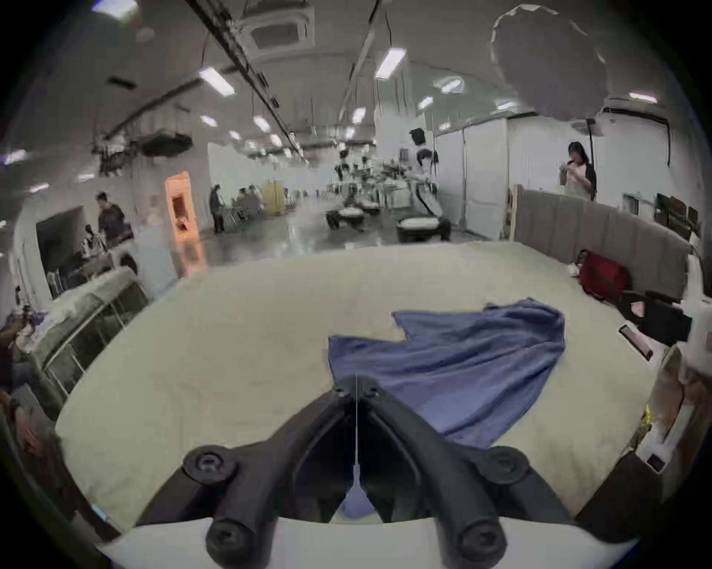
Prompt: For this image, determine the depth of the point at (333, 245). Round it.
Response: Roughly 113 inches from the viewpoint.

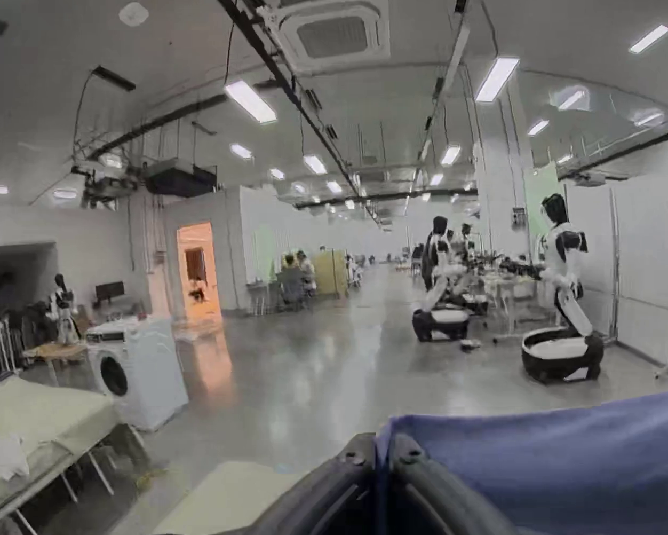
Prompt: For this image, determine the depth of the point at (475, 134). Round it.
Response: Roughly 211 inches from the viewpoint.

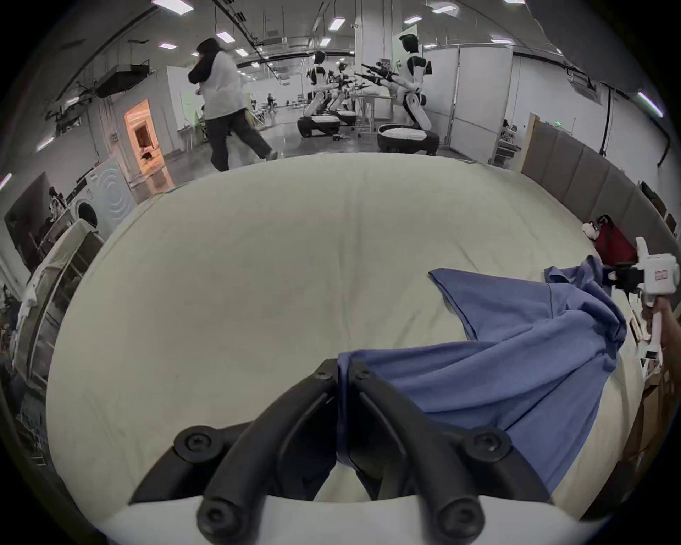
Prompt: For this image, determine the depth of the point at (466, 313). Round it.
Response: Roughly 8 inches from the viewpoint.

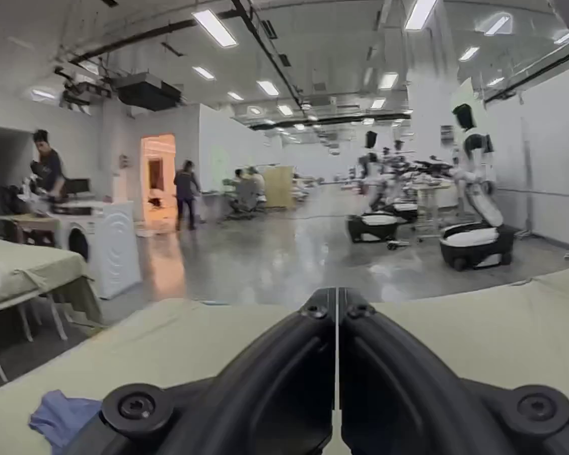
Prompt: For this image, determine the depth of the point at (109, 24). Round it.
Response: Roughly 205 inches from the viewpoint.

